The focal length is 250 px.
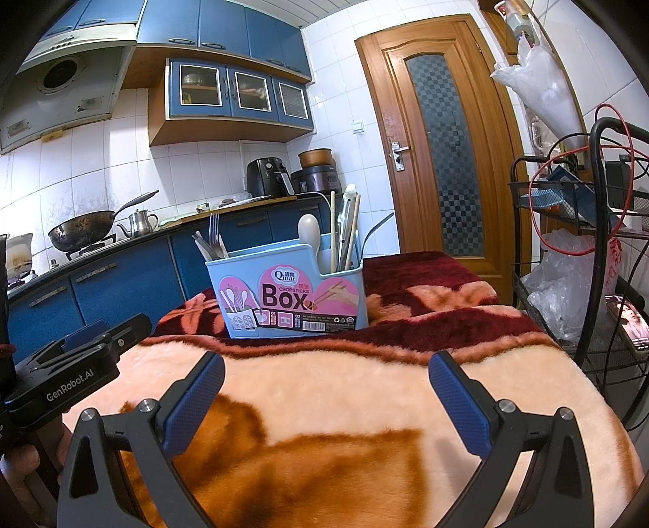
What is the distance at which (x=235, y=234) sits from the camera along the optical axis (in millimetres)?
926

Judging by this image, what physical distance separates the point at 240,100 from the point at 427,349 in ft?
4.848

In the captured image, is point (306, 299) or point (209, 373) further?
point (306, 299)

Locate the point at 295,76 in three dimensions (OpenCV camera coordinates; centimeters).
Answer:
(-20.5, -143.3, 129.3)

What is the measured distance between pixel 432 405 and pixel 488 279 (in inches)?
56.17

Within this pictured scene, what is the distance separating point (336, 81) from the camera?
1330 millimetres

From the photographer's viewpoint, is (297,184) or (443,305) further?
(297,184)

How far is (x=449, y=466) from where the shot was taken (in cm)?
9.6

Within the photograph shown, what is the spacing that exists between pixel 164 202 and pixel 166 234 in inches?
22.46

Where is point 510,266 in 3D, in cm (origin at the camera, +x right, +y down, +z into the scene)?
(107.3, -9.3, 115.1)

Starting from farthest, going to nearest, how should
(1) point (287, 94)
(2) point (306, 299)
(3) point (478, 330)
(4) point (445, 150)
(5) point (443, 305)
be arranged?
1. (1) point (287, 94)
2. (4) point (445, 150)
3. (5) point (443, 305)
4. (2) point (306, 299)
5. (3) point (478, 330)

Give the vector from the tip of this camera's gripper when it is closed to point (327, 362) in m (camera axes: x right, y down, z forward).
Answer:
(0.001, 0.038, 0.097)

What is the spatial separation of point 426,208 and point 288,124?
101.6cm

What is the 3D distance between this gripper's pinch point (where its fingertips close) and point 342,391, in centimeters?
7.4

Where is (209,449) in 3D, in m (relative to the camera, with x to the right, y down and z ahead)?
(-0.083, 0.120, 0.135)

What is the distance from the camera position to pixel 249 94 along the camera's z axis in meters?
1.098

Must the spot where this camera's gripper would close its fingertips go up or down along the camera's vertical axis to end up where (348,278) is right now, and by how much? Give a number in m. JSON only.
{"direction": "up", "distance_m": 0.041}

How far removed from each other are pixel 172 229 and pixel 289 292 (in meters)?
0.666

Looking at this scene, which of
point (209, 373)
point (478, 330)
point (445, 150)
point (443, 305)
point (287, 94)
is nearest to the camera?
point (209, 373)

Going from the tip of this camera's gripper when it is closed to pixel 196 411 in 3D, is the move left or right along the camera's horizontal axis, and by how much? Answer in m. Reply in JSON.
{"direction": "left", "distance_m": 0.051}

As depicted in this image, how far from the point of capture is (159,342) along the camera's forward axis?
0.315 meters

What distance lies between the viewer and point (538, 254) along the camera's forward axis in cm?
100.8

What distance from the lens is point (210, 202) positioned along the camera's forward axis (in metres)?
1.306

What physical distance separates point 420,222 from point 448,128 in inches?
23.55

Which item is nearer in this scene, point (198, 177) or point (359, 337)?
point (359, 337)

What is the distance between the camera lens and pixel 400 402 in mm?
159

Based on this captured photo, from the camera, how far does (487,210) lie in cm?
114.1
